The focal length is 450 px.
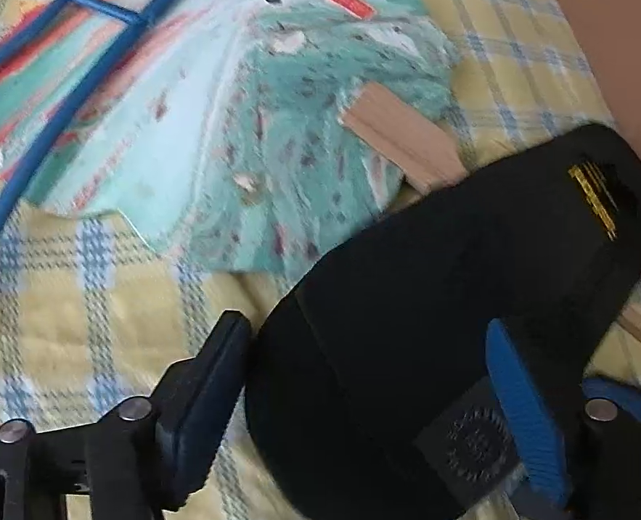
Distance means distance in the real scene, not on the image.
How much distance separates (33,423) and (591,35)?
33.7 centimetres

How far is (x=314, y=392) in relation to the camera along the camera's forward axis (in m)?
0.119

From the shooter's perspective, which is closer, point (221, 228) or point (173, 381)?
point (173, 381)

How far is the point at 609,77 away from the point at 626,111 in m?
0.026

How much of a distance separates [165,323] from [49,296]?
0.037 meters

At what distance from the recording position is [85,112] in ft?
0.429

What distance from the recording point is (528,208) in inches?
6.09

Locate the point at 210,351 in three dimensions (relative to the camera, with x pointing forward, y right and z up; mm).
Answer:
(104, -27, -22)

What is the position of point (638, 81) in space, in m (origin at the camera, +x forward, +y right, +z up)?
(0.193, 0.180, 0.098)

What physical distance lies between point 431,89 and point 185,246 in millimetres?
112

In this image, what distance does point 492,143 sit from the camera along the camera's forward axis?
179 mm

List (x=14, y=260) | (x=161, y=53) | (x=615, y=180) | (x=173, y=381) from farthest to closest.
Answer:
(x=615, y=180) > (x=161, y=53) > (x=14, y=260) > (x=173, y=381)

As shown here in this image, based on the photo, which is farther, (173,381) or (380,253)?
(380,253)

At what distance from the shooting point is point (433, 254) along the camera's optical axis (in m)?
0.138

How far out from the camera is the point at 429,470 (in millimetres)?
120

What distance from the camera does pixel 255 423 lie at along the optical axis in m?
0.117

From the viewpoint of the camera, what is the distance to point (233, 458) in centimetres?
11.8

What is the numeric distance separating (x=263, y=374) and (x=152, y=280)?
0.137ft

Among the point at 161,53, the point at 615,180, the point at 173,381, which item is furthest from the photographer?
the point at 615,180

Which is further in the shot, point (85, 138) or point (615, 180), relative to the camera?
point (615, 180)

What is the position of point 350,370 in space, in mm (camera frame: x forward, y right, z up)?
(122, 8, -31)

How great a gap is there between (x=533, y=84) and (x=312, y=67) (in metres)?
0.125

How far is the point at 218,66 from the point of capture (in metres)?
0.146
